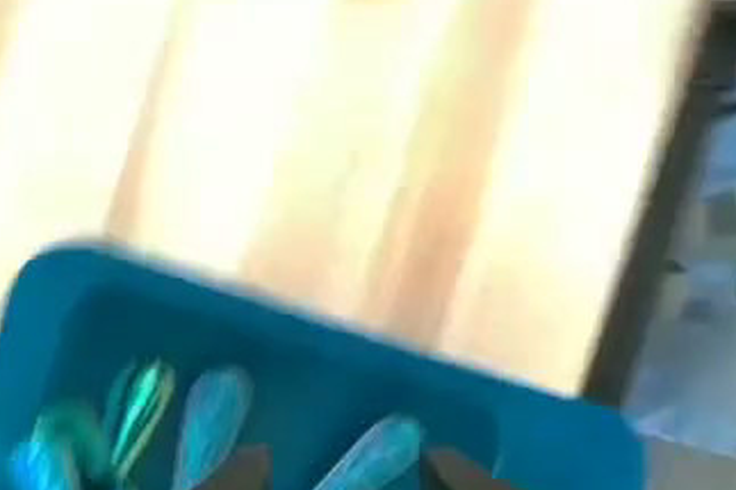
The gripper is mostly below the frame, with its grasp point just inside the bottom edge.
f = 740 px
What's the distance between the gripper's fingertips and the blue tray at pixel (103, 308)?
0.153 m
